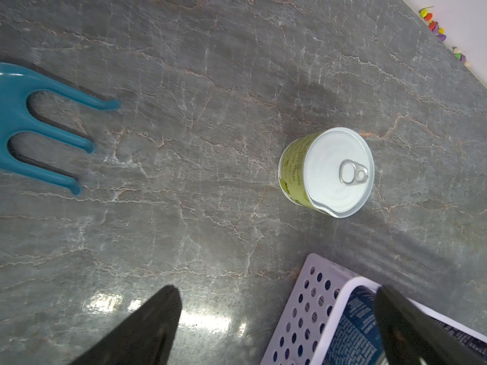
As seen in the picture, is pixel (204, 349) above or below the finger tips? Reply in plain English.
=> In the picture, pixel (204, 349) is below the finger tips.
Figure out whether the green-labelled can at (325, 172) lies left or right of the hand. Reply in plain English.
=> Right, judging by the image.
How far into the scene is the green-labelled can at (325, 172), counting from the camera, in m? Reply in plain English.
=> Estimated at 0.179 meters.
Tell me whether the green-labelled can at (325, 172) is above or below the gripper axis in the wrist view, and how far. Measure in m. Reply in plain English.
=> Target offset 0.013 meters up.
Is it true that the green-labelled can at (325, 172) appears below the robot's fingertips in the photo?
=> No.
